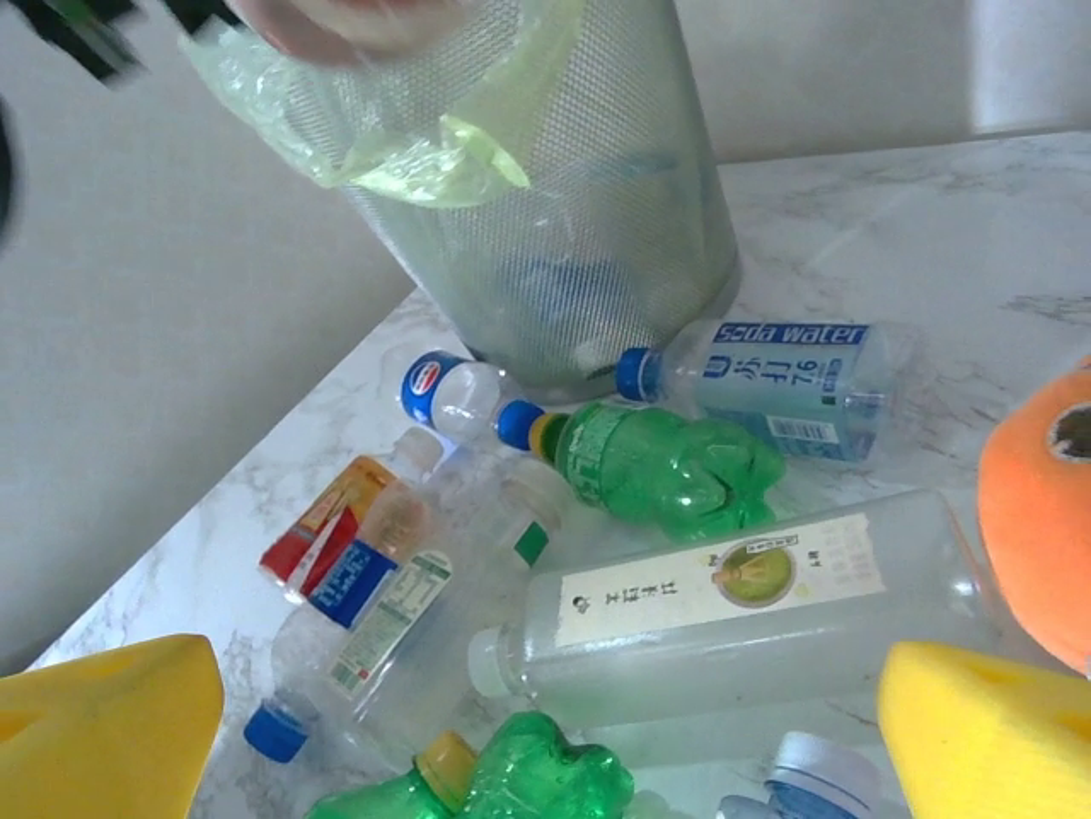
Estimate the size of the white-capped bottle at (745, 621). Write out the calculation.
Real size ≈ 20.2 cm
Endpoints: (474, 682), (980, 570)
Size in pixels = √((980 − 474)² + (682 − 570)²) = 518 px
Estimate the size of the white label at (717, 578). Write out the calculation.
Real size ≈ 11.9 cm
Endpoints: (562, 606), (871, 552)
Size in pixels = √((871 − 562)² + (606 − 552)²) = 314 px
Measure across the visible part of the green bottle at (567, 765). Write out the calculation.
Real size ≈ 5.3 cm
Endpoints: (478, 765), (621, 765)
Size in pixels = 621 − 478 = 143 px
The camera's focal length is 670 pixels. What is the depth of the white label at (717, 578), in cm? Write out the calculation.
Distance from the camera = focal length × real size / size in pixels = 670 × 11.9 / 314 = 25.4 cm
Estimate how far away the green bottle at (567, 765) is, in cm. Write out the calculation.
Distance from the camera = focal length × real size / size in pixels = 670 × 5.3 / 143 = 24.8 cm
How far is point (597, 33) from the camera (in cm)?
31.5
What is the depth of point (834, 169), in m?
0.52
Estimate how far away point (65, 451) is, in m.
0.59
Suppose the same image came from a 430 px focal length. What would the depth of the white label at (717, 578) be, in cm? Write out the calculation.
Distance from the camera = focal length × real size / size in pixels = 430 × 11.9 / 314 = 16.3 cm
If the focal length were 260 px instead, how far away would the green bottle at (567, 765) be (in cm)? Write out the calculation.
Distance from the camera = focal length × real size / size in pixels = 260 × 5.3 / 143 = 9.6 cm
